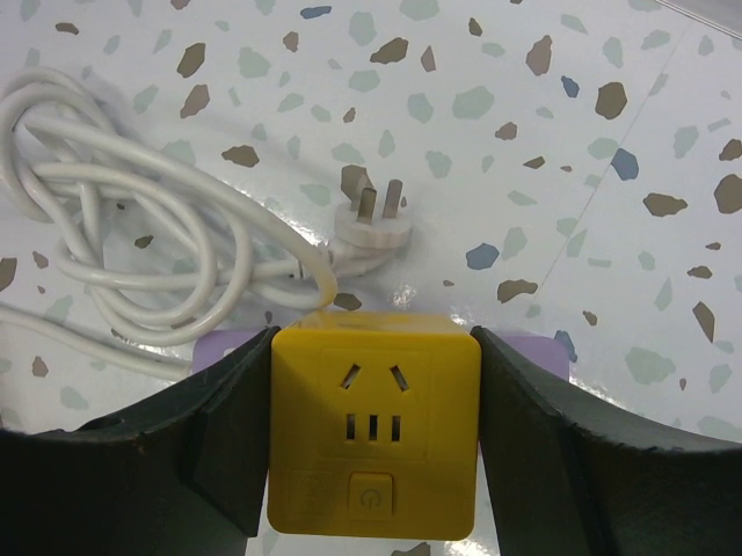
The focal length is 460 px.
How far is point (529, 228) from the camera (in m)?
0.218
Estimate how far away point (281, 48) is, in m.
0.235
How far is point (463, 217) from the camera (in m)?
0.221
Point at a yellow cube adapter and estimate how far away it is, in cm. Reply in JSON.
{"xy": [375, 390], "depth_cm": 11.9}
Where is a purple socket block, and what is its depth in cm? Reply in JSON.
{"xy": [217, 344], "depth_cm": 19.5}
